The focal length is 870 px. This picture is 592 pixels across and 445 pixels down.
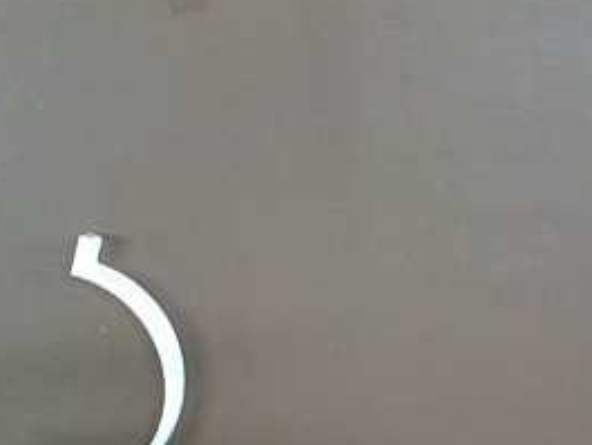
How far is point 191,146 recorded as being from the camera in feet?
1.837

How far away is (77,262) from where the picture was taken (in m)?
0.566

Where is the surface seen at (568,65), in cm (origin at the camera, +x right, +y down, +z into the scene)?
(17.1, -9.8, 53.3)

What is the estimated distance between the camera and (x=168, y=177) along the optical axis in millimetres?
563

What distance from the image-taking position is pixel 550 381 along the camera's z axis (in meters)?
0.549

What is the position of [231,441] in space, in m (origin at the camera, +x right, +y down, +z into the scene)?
(-0.042, 0.144, 0.572)

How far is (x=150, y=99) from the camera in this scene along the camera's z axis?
22.05 inches

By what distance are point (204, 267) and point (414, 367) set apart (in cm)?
15.0

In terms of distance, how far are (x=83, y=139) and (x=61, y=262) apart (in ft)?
0.265

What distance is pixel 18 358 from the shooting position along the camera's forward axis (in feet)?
1.905

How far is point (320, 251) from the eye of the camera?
0.557 meters

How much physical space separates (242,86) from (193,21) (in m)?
0.050

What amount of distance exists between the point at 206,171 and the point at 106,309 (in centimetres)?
11.2

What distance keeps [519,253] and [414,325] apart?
8.2cm

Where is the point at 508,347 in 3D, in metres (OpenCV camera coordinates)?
(0.138, 0.081, 0.550)

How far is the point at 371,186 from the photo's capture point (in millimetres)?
551

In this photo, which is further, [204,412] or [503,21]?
[204,412]

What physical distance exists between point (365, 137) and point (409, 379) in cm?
15.8

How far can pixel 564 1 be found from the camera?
1.741ft
